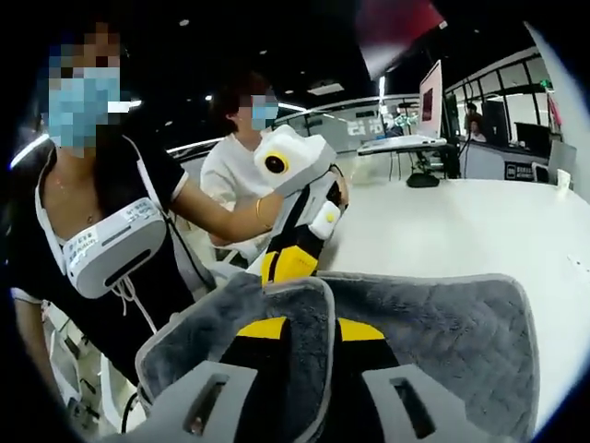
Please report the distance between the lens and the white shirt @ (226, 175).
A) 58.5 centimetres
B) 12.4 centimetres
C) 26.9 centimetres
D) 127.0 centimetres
A
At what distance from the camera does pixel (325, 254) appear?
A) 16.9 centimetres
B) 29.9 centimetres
B
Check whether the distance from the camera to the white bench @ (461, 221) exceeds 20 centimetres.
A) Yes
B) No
A
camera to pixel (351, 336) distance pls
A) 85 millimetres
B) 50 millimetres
A
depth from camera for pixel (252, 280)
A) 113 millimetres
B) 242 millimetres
B
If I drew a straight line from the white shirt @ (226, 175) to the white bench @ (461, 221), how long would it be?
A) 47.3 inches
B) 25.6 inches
B
